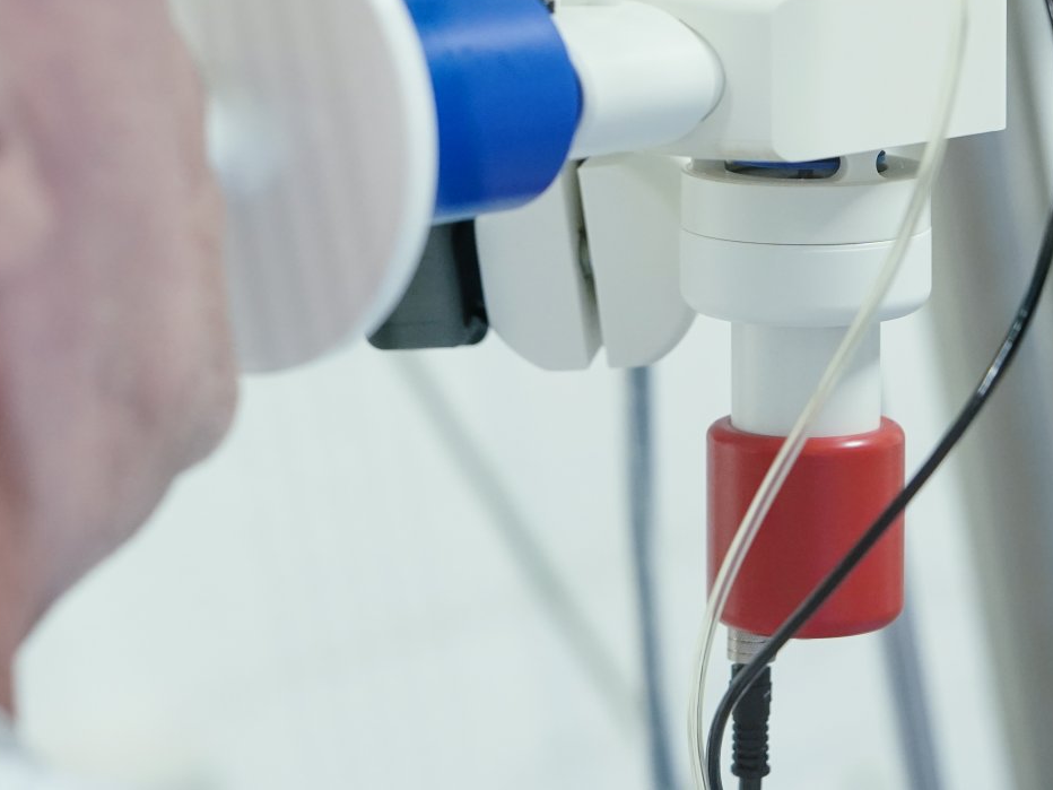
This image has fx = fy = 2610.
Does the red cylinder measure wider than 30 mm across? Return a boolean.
True
